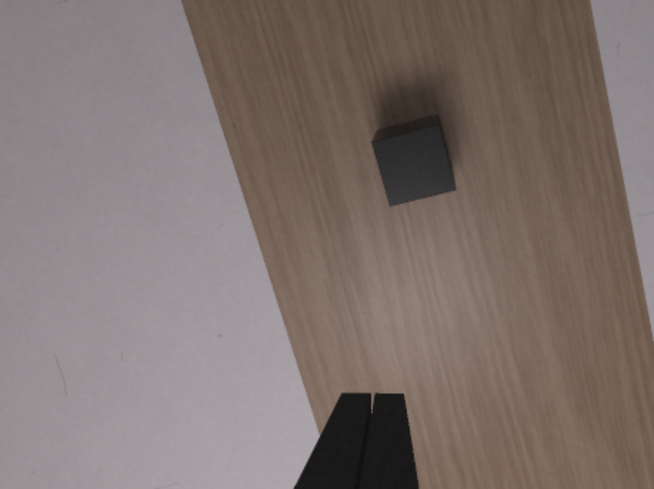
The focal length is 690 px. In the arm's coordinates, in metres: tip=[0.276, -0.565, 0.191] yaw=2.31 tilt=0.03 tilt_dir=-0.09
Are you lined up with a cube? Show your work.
Cube: at (413, 160)
Spot straight below the gripper: (409, 167)
Error right in the image ≈ 0.003 m
Error up in the image ≈ 0.004 m
Image right, in the arm's axes = (cos(yaw), sin(yaw)) = (cos(2.31), sin(2.31)) = (-0.674, 0.739)
Image up, in the arm's axes = (-sin(yaw), cos(yaw)) = (-0.739, -0.674)
Move = error right * image right + error up * image up = 0.003 * (-0.674, 0.739) + 0.004 * (-0.739, -0.674) = (-0.005, 0.000) m
New position = tip + move = (0.276, -0.565) + (-0.005, 0.000) = (0.271, -0.565) m
Length of the move = sqrt((-0.005)^2 + 0.000^2) = 0.005 m
Lined up (within 0.02 m)? 0.005 < 0.02, so yes
